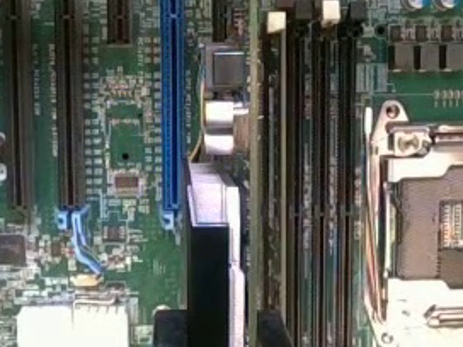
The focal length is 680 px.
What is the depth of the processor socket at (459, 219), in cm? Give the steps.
Physical span ≈ 8.2 cm
Endpoints: (457, 326), (461, 125)
Apparent span = sqrt((461 - 457)^2 + (326 - 125)^2) = 201 px
Distance from the camera = focal length * physical span / apparent span = 680 * 8.2 / 201 = 27.7 cm
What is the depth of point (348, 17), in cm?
25.4
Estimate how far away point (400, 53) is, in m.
0.262
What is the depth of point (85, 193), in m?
0.269
